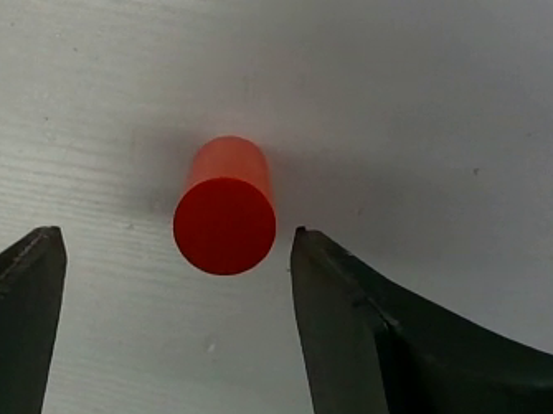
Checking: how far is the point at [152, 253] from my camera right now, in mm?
Somewhere near 204 millimeters.
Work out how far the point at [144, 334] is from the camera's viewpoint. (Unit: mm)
Its depth is about 213 millimeters.
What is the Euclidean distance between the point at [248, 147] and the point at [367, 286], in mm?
Best guess: 86 millimeters.
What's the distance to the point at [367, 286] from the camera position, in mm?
The point at [367, 286] sits about 108 millimeters away.
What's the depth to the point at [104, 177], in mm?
Around 196 millimeters.
